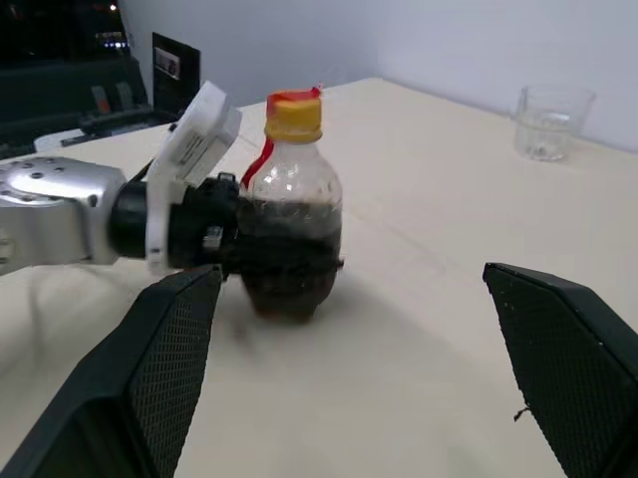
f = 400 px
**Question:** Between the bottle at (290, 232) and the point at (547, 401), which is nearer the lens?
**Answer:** the point at (547, 401)

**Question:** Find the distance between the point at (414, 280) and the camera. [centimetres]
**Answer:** Approximately 33.9 cm.

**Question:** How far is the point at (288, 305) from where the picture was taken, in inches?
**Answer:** Looks like 10.9 in.

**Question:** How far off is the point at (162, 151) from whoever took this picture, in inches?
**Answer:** 8.5 in or so.

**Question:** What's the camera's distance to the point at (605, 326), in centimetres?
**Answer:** 6.6 cm.

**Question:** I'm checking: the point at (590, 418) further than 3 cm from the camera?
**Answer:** yep

